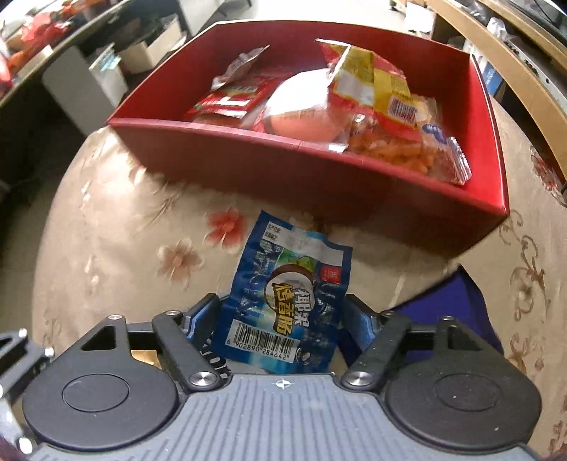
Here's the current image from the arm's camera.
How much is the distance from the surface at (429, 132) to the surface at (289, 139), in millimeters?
108 mm.
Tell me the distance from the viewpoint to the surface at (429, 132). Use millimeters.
157 mm.
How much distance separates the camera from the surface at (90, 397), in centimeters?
4.0 cm.
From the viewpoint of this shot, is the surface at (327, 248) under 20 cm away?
Yes.
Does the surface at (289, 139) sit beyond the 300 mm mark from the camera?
No.
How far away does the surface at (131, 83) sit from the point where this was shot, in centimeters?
60.0 cm.
